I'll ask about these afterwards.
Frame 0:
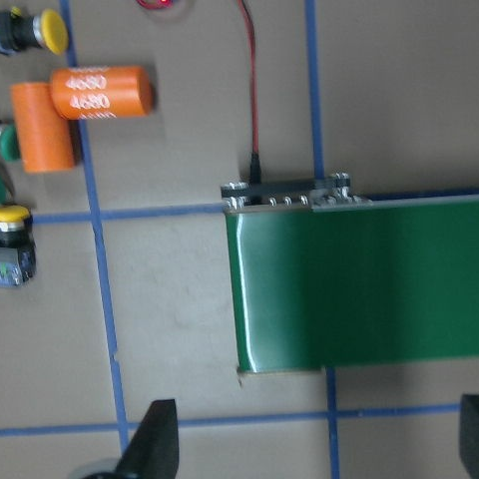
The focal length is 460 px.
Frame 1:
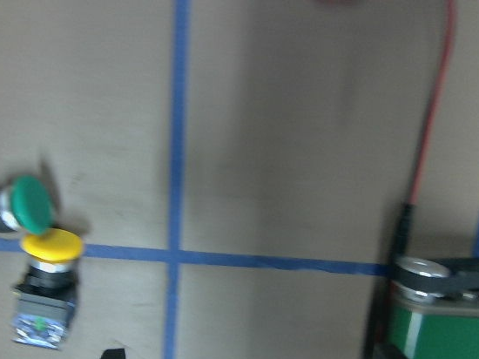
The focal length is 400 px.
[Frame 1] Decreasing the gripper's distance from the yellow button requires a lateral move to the left.
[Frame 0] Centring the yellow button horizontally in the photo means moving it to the right.
